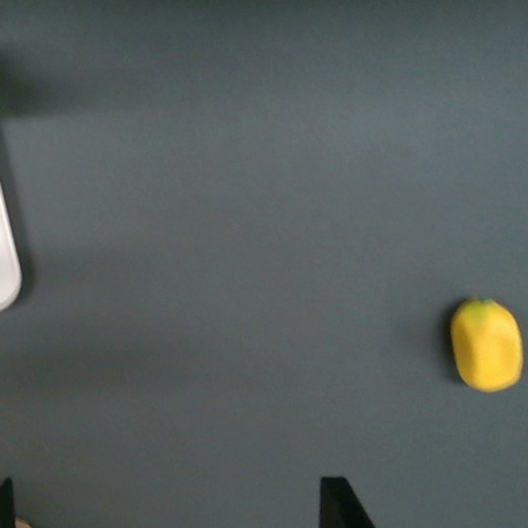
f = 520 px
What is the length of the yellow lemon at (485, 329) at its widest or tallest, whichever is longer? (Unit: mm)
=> 78 mm.
